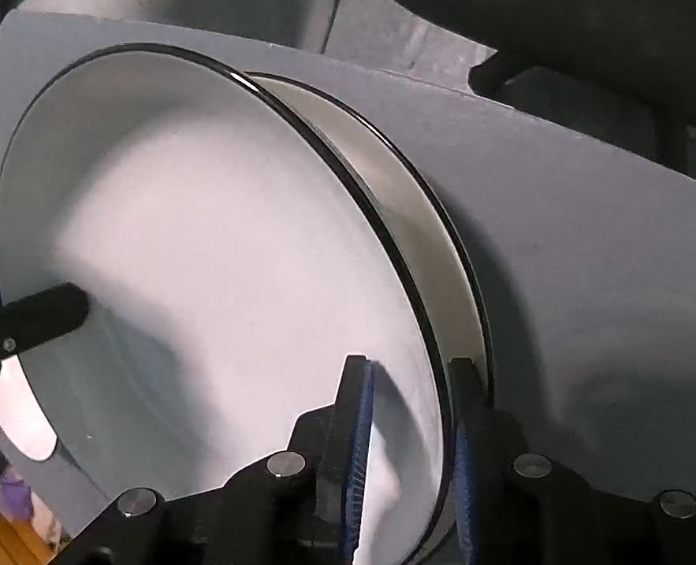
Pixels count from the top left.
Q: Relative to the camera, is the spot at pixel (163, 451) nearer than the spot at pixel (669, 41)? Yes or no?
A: yes
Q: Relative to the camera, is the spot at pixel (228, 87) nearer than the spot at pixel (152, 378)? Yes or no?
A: yes
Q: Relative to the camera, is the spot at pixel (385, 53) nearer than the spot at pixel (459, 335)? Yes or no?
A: no
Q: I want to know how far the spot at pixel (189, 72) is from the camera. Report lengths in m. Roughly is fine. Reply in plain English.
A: Estimated at 0.11 m.
